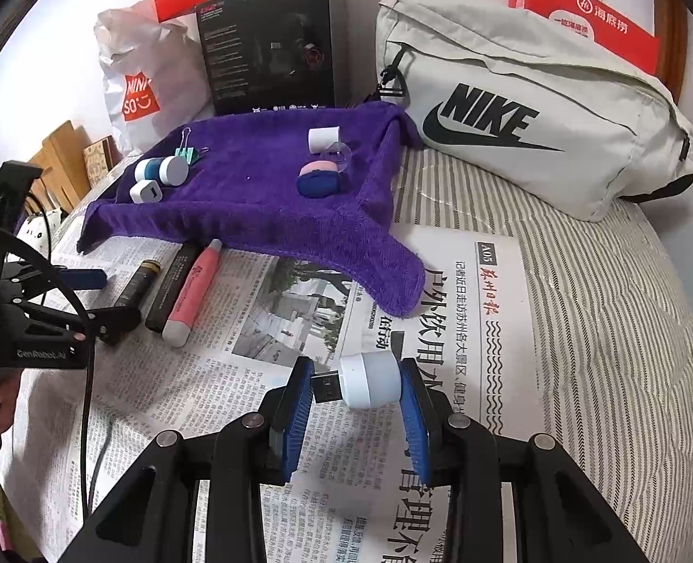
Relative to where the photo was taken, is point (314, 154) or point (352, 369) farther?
point (314, 154)

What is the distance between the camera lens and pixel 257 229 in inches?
7.45

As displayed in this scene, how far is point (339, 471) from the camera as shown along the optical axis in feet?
0.360

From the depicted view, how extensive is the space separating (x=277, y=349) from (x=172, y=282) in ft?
0.318

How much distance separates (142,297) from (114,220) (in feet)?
0.418

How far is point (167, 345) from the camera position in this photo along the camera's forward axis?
16.2cm

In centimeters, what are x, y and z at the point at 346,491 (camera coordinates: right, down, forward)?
(-0.1, 9.1, 10.2)

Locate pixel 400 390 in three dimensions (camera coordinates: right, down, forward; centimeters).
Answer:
(2.0, 4.1, 10.2)

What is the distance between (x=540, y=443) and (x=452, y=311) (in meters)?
0.110

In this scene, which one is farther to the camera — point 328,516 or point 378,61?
point 378,61

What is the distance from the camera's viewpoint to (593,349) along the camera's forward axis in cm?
13.8

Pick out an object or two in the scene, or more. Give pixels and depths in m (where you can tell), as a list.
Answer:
- black box [270, 46]
- white USB plug light [367, 380]: 0.101 m
- striped bedding [634, 325]
- white Miniso bag [138, 89]
- grey Nike bag [530, 112]: 0.186 m

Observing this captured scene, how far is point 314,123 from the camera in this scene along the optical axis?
0.313 meters

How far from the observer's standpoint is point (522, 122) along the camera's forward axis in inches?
7.72

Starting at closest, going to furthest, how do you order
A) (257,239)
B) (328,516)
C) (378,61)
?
(328,516)
(257,239)
(378,61)

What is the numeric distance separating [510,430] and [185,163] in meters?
0.382

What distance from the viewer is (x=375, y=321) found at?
0.165m

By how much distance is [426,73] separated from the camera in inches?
9.03
